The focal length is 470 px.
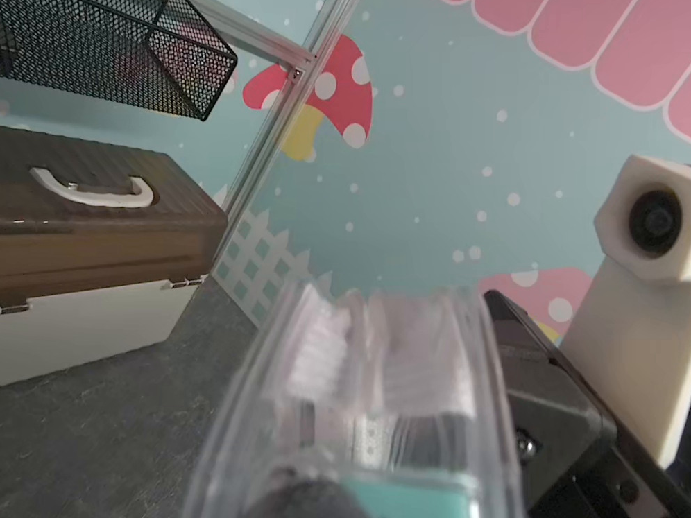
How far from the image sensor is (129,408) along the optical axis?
608 millimetres

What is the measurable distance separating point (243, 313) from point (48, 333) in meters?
0.387

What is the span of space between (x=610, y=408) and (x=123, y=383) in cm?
61.2

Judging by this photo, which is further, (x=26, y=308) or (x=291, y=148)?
(x=291, y=148)

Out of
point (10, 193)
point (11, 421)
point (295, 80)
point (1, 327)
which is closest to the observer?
point (10, 193)

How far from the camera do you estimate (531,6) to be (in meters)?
0.651

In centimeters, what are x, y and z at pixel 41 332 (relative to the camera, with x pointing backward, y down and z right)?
(-51.9, 6.9, -32.0)

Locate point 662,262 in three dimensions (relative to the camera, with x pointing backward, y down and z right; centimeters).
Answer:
(-13.0, 0.0, 9.2)

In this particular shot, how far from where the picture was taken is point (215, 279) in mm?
999

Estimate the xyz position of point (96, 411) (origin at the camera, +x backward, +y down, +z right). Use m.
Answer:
(-0.584, 0.164, -0.291)

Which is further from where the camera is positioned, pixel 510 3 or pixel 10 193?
pixel 510 3

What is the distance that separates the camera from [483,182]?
0.703m

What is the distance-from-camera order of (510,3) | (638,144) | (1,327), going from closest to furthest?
(1,327), (638,144), (510,3)

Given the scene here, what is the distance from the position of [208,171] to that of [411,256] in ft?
1.280

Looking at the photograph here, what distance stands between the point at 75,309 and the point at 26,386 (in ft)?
0.357

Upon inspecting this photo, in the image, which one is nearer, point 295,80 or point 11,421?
point 11,421

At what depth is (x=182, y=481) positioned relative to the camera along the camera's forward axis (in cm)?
57.4

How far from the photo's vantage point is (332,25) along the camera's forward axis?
0.802 meters

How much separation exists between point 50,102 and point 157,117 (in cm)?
14.9

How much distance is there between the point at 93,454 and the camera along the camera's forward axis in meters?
0.543

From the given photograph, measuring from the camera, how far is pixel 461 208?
723mm

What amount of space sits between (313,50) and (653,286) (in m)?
0.793

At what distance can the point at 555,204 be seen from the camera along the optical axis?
2.140ft
